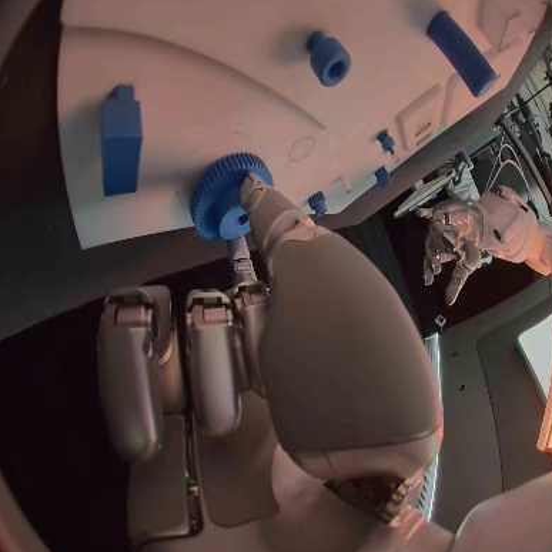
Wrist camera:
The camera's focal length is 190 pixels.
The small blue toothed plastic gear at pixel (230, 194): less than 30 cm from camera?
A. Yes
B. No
A.
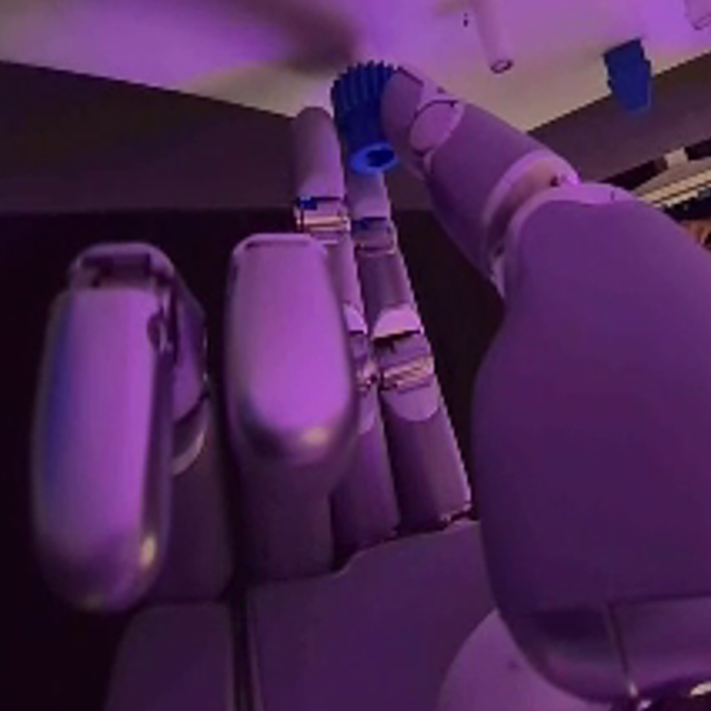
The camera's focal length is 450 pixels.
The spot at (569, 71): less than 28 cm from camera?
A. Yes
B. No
A.
